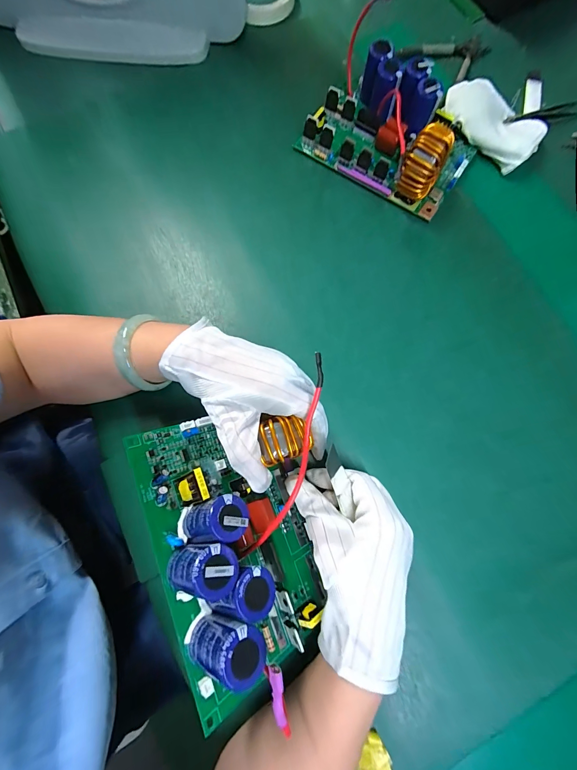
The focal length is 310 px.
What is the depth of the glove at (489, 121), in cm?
39.6
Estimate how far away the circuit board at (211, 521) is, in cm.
23.5
